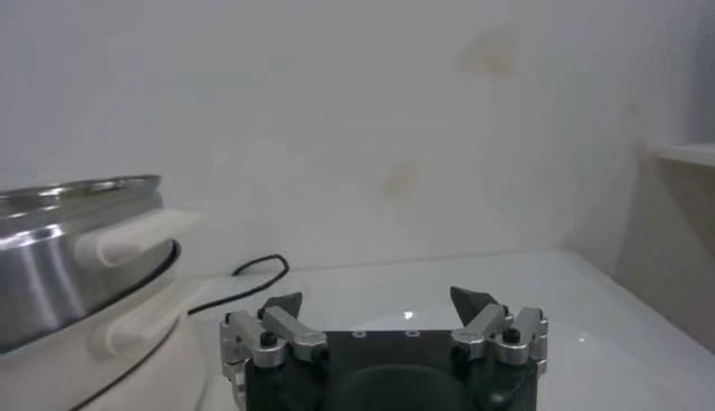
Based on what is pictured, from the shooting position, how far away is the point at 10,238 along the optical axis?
20.6cm

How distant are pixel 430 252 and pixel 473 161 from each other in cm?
16.7

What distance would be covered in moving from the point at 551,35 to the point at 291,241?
1.674ft

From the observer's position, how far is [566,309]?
0.442m

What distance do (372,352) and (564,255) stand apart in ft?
1.776

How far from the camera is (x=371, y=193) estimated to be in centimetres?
60.3

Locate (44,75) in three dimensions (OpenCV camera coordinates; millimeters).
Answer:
(-510, -221, 588)

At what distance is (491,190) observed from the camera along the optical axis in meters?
0.590

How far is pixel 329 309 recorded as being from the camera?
1.663 ft

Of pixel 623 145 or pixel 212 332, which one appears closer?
pixel 212 332

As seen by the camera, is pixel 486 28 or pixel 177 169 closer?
pixel 486 28

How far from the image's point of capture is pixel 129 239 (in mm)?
239

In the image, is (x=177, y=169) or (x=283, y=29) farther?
(x=177, y=169)

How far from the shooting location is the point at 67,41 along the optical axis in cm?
57.1

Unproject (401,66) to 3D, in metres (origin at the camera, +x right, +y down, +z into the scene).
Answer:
(0.061, -0.217, 0.547)

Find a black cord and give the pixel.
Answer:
[242, 295]

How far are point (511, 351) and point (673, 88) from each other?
60.7 centimetres

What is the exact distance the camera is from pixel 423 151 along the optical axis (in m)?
0.580
